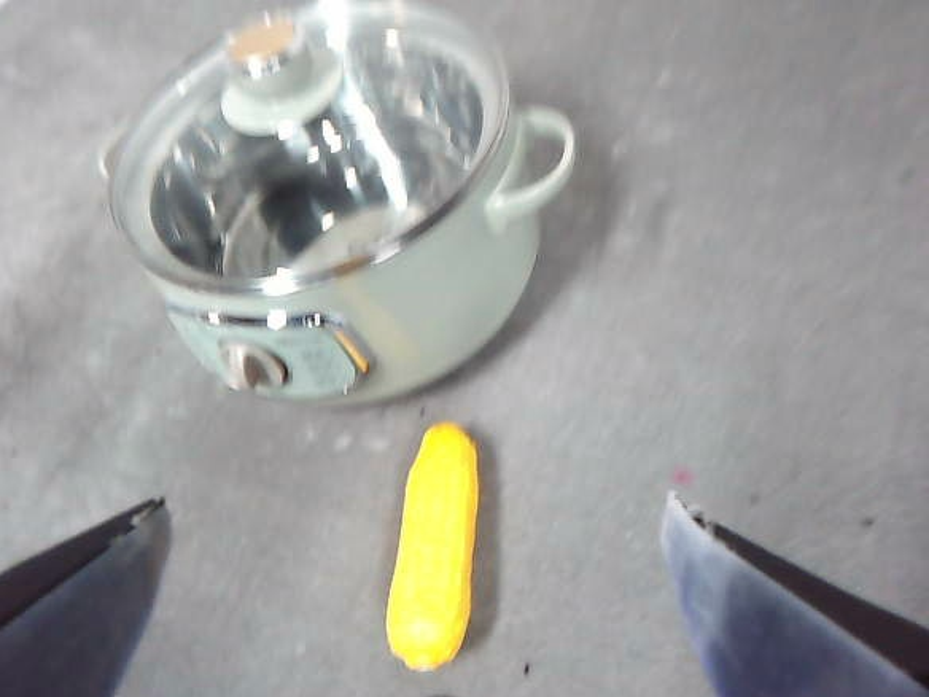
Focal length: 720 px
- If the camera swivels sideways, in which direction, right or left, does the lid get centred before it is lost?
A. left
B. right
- A.
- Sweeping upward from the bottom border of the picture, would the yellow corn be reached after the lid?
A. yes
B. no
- B.
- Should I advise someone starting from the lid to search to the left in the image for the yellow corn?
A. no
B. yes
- A.
